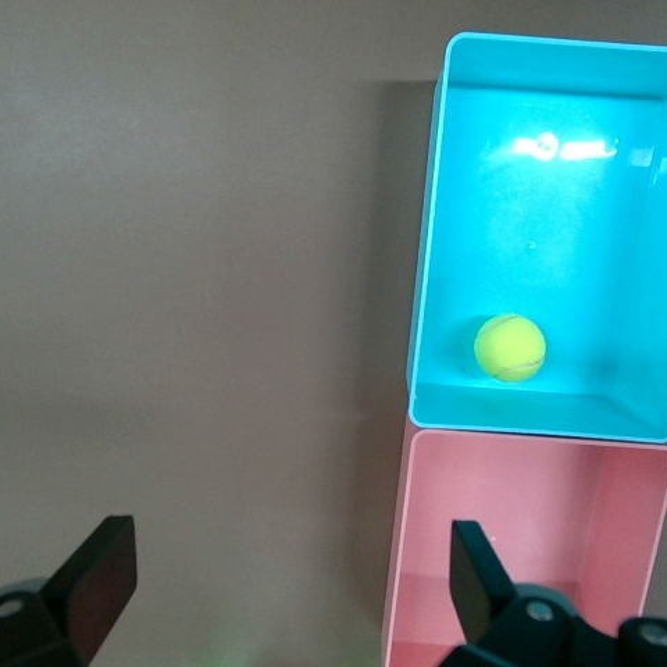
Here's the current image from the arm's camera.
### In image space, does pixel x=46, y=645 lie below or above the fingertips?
Below.

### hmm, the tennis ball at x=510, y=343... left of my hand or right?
Right.

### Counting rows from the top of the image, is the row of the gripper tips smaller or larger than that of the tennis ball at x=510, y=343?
Larger.

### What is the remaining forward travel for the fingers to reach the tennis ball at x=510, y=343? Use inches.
13 in.

